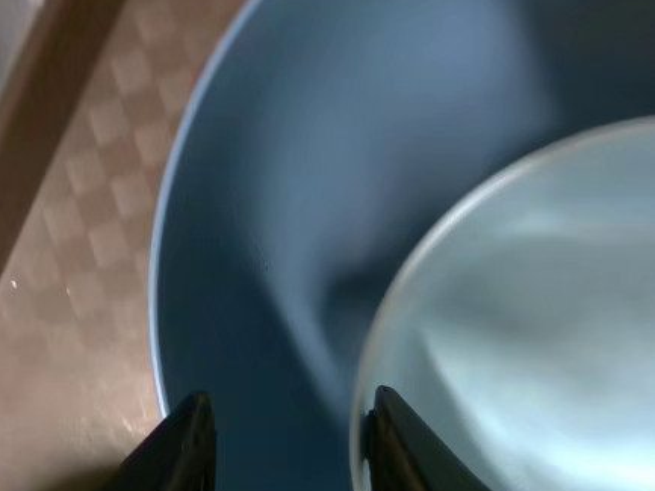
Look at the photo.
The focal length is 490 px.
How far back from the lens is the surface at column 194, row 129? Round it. 10cm from the camera.
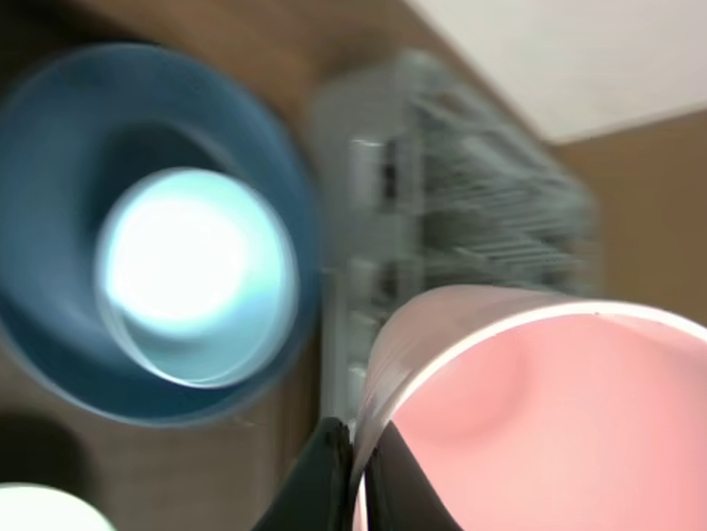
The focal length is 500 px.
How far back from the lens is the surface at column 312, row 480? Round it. 7cm from the camera.
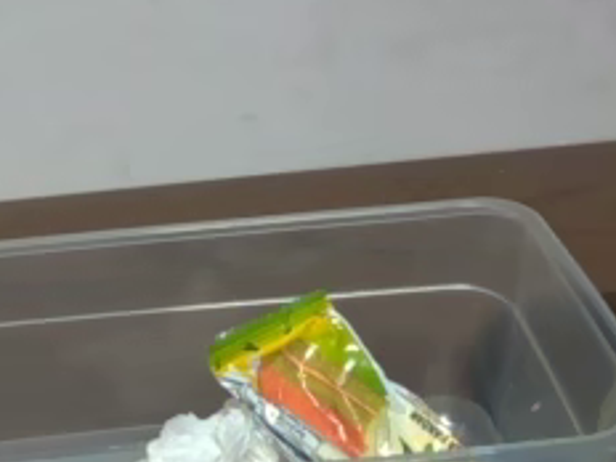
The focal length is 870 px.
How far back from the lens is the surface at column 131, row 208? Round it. 58cm from the camera.
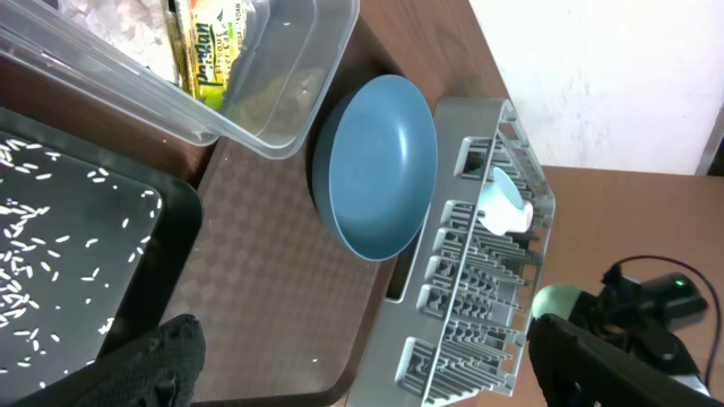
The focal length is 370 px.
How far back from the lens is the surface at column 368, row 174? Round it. 44cm from the camera.
